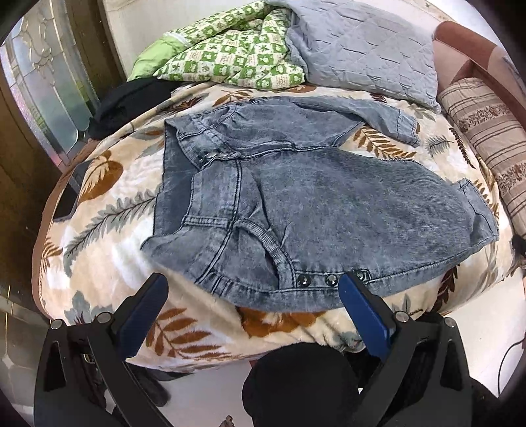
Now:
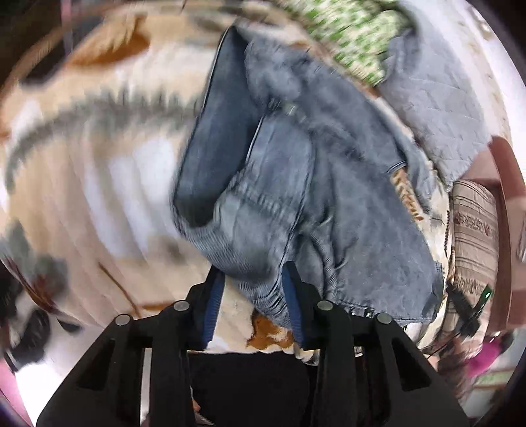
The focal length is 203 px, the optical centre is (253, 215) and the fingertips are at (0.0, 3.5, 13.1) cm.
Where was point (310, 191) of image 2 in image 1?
[239, 199]
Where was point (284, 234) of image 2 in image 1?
[221, 233]
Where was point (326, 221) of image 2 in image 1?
[253, 213]
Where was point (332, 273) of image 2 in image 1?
[275, 248]
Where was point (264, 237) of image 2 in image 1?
[202, 240]
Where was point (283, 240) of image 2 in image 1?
[218, 237]
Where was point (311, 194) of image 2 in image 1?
[240, 200]
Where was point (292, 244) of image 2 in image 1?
[232, 239]
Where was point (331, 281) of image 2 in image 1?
[276, 255]
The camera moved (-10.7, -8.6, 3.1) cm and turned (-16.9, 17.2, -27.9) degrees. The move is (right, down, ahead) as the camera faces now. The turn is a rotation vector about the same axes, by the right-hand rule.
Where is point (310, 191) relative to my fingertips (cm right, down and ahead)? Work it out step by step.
In image 1: (239, 199)
Lens distortion: small
Corrected for the turn = (239, 199) rotated by (16.9, -17.2, 27.9) degrees = (200, 113)
Disparity in x = 200 - 310 = -110 px
Pixels from centre = 200 - 253 = -53 px
Depth = (focal length · move right - pixels from centre · move ahead) / disparity = (203 · (-10.7) - (-53) · 3.1) / (-110) = (-2172.1 - (-164.3)) / (-110) = -2007.8 / (-110) = 18.3 cm
Right of the camera = (x - centre x) · depth / focal length = (310 - 253) · 18.3 / 203 = 5.1 cm
Down from the camera = (y - centre y) · depth / focal length = (191 - 215) · 18.3 / 203 = -2.2 cm
From the fingertips = (right, down, depth) - fingertips = (5.1, -2.2, 18.3) - (0.0, 3.5, 13.1) = (5.1, -5.7, 5.2) cm
Would the fingertips close on that exact spot? no
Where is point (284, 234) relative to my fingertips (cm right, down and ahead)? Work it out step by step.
In image 1: (221, 233)
Lens distortion: small
Corrected for the turn = (221, 233) rotated by (16.9, -17.2, 27.9) degrees = (163, 137)
Disparity in x = 163 - 284 = -121 px
Pixels from centre = 163 - 253 = -90 px
Depth = (focal length · move right - pixels from centre · move ahead) / disparity = (203 · (-10.7) - (-90) · 3.1) / (-121) = (-2172.1 - (-279)) / (-121) = -1893.1 / (-121) = 15.6 cm
Right of the camera = (x - centre x) · depth / focal length = (284 - 253) · 15.6 / 203 = 2.4 cm
Down from the camera = (y - centre y) · depth / focal length = (234 - 215) · 15.6 / 203 = 1.5 cm
From the fingertips = (right, down, depth) - fingertips = (2.4, 1.5, 15.6) - (0.0, 3.5, 13.1) = (2.4, -2.0, 2.5) cm
Would the fingertips close on that exact spot? no
